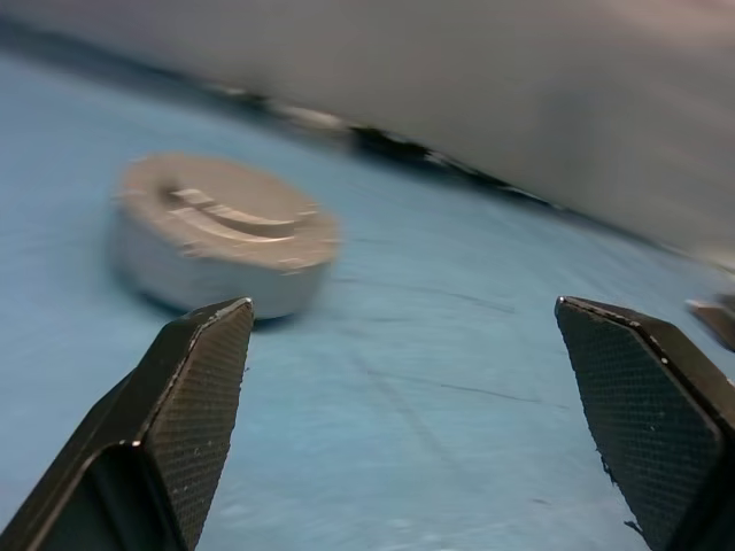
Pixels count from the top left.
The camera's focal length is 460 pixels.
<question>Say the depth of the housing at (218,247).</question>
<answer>17.7 cm</answer>
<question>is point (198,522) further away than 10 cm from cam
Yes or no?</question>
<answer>no</answer>
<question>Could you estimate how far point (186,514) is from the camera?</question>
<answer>6.8 cm</answer>
